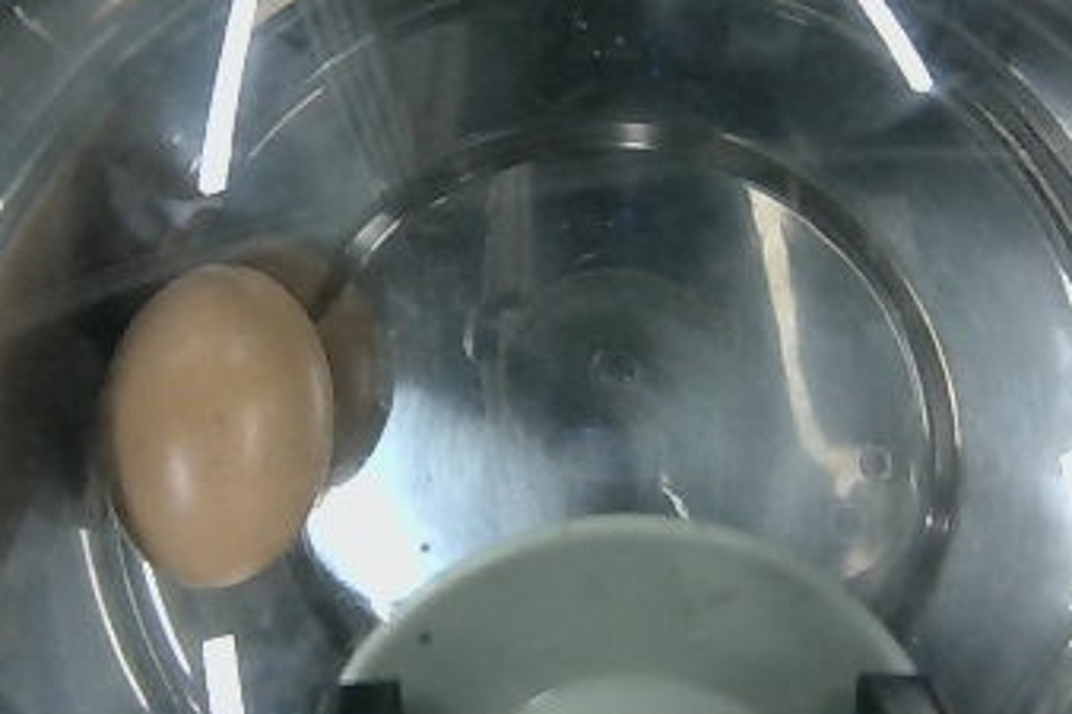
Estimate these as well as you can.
If columns are counted from the image's left edge, is the brown egg located at <217, 401>'s column number minus the lid's positive or negative?

negative

Suppose the brown egg located at <217, 401> slid a tiny bit left within the picture. Would its on-screen distance from the lid grow?

yes

In a NumPy image array indexed as img[row, col] with row 0 at the top, is the row index of the brown egg located at <217, 401> smaller than that of the lid?

no

Which has less clearance from the photo's bottom edge, the brown egg located at <217, 401> or the lid?

the brown egg

